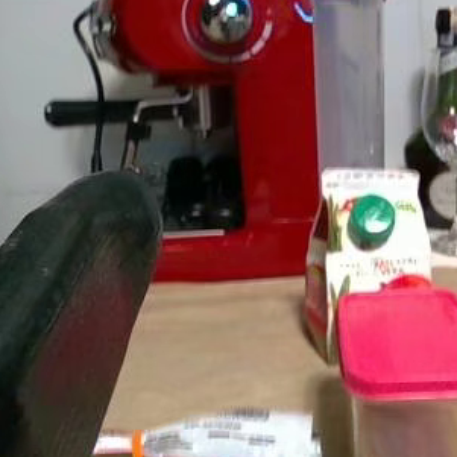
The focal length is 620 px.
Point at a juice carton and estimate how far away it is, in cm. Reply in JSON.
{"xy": [368, 254], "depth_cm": 37.5}
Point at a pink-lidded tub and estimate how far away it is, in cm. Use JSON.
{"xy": [421, 404], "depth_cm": 22.6}
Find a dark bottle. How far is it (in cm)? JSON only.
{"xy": [445, 100], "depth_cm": 63.3}
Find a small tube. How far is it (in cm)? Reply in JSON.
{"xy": [205, 454], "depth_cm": 24.6}
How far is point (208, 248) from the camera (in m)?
0.517
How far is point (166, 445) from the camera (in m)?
0.250
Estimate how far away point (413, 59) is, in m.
0.743
